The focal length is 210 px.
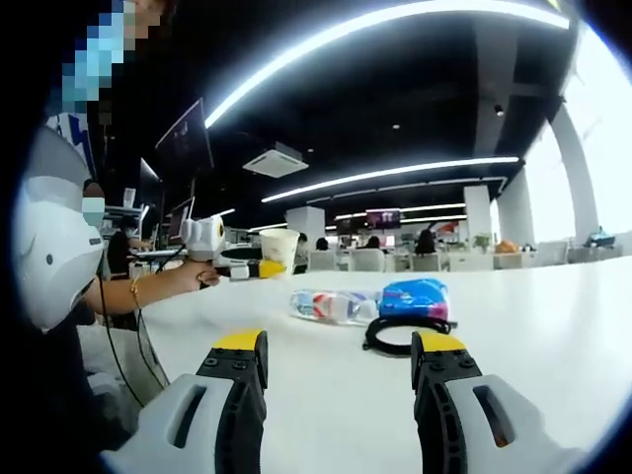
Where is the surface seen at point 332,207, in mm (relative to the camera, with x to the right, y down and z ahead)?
(-72, -874, 5672)

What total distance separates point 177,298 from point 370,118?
129.54 inches

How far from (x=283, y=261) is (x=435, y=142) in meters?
4.03

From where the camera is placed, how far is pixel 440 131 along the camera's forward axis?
297.2cm

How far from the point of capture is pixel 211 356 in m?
0.07

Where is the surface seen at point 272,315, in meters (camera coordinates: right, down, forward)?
(-0.140, 0.168, 0.431)

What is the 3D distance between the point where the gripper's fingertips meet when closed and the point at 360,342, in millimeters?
194

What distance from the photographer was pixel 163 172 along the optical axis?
931 mm

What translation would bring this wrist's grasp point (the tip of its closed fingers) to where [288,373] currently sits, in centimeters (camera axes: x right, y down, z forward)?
(-6.4, 9.7, 7.2)

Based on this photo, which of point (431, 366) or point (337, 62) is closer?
point (431, 366)

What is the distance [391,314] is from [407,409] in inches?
9.47

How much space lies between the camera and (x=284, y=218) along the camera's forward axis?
555.3 centimetres

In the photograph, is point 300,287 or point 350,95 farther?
point 350,95

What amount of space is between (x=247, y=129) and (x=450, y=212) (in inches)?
200.64

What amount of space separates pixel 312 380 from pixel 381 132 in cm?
370.7

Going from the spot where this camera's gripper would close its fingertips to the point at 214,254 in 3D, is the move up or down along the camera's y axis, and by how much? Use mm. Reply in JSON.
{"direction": "up", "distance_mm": 31}

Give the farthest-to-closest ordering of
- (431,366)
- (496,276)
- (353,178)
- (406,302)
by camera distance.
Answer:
(353,178)
(496,276)
(406,302)
(431,366)

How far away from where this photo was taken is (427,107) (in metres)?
2.43

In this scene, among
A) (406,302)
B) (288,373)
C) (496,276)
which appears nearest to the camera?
(288,373)

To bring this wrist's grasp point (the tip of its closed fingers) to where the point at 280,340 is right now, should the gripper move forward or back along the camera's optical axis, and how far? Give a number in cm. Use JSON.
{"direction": "forward", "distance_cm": 17.0}

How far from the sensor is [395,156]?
12.975 ft

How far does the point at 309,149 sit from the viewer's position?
3.69 meters

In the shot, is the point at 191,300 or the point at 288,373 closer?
the point at 288,373

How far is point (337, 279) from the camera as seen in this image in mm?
1001

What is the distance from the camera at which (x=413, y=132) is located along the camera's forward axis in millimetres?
3132

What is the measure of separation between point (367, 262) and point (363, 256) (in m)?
0.11

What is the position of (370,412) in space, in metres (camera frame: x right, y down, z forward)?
(0.030, 0.147, 0.132)
